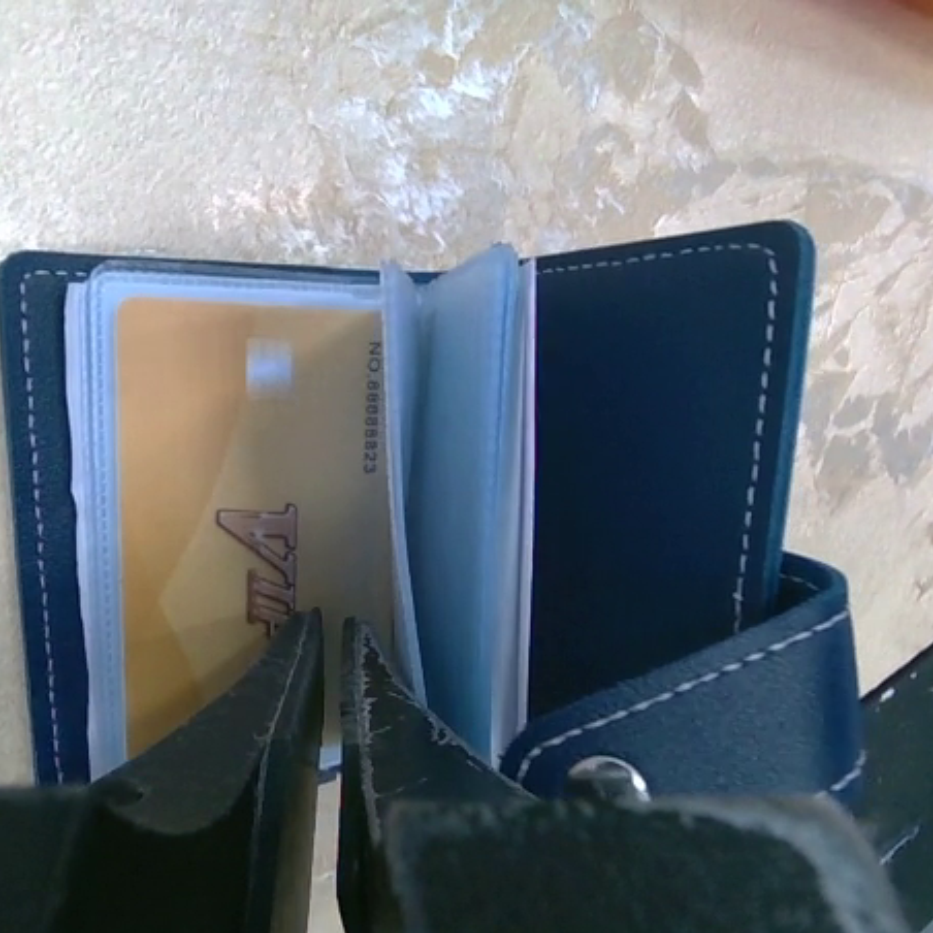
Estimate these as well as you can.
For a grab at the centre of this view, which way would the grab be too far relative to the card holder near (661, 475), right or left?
Left.
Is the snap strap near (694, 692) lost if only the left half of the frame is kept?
Yes.
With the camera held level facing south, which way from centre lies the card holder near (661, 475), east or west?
West.
